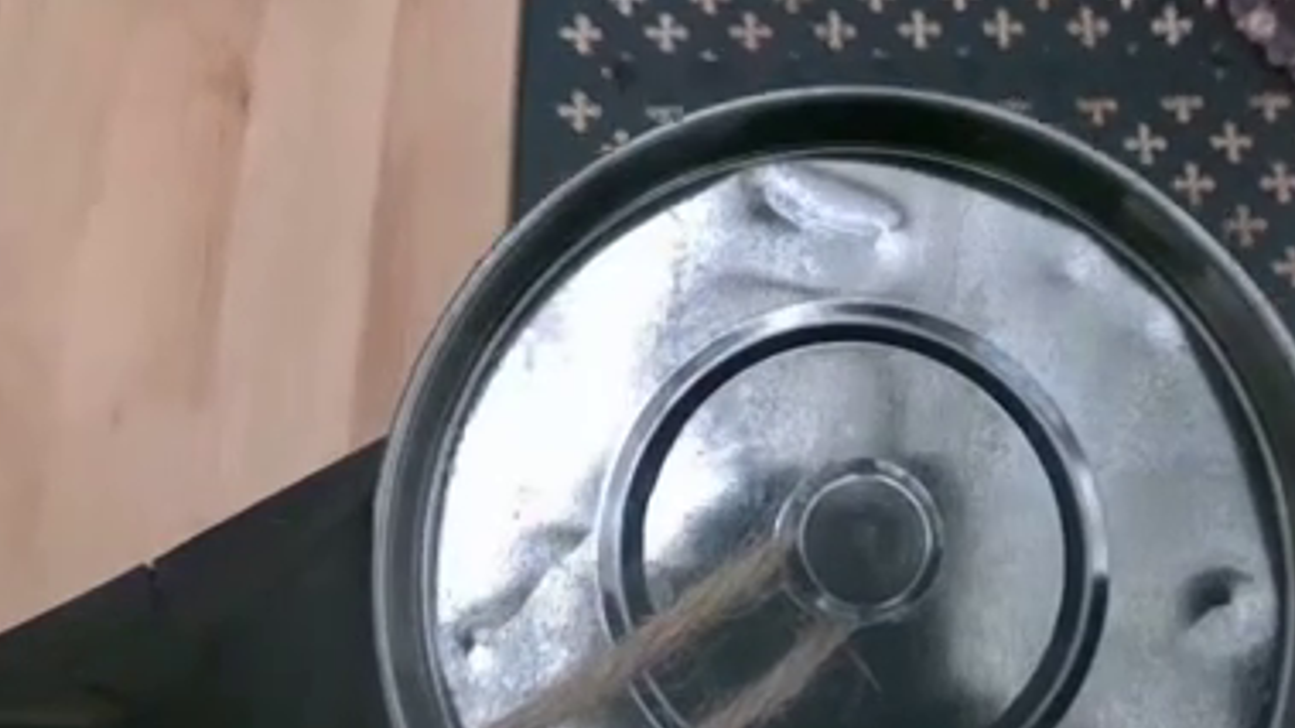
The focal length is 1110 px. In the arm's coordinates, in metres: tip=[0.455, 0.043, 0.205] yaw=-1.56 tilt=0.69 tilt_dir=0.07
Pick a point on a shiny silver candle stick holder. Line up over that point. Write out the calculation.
Shiny silver candle stick holder: at (862, 514)
Where the gripper would land: (835, 468)
Error right in the image ≈ 0.002 m
Error up in the image ≈ -0.007 m
Image right, in the arm's axes = (cos(yaw), sin(yaw)) = (cos(-1.56), sin(-1.56)) = (0.011, -1.000)
Image up, in the arm's axes = (-sin(yaw), cos(yaw)) = (1.000, 0.011)
Move = error right × image right + error up × image up = 0.002 × (0.011, -1.000) + (-0.007) × (1.000, 0.011) = (-0.007, -0.002) m
New position = tip + move = (0.455, 0.043) + (-0.007, -0.002) = (0.448, 0.041) m
Length of the move = √((-0.007)² + (-0.002)²) = 0.007 m
Lined up before moving (within 0.02 m)? 0.007 < 0.02, so yes
